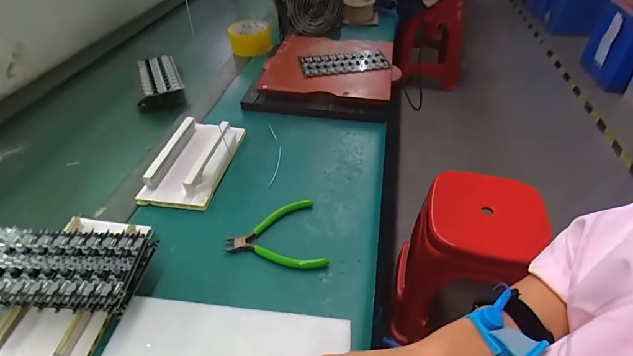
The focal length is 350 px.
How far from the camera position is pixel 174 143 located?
49.5 cm

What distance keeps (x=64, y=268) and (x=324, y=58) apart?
0.533 metres

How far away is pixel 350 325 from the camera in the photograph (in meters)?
0.335

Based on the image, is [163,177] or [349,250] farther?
[163,177]

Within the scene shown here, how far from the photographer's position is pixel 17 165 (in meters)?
0.547

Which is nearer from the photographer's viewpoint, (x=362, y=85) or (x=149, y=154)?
(x=149, y=154)

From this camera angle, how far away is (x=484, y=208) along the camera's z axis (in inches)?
33.87

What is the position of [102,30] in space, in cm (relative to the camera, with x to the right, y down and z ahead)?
(-71.1, -49.2, 117.2)

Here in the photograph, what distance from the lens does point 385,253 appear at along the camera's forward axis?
152.3 centimetres

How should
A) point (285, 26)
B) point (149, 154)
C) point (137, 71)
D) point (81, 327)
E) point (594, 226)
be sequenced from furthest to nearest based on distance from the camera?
point (285, 26) > point (137, 71) > point (149, 154) > point (81, 327) > point (594, 226)

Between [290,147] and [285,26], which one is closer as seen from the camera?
[290,147]

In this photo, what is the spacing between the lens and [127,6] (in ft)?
3.786

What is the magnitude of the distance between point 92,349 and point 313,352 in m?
0.202

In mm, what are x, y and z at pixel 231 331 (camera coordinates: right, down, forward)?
(-79, 144, 329)

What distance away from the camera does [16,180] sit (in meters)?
0.531

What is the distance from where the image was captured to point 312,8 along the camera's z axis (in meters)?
0.807

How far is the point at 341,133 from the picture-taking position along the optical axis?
0.579 m

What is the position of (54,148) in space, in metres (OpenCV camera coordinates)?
(-0.429, -0.048, 0.577)

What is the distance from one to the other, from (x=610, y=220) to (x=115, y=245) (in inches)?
17.24

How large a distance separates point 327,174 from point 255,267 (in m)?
0.180

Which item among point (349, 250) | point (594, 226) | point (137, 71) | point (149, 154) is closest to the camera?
point (594, 226)

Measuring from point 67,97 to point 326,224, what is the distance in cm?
57.6

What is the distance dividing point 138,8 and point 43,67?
47.1cm
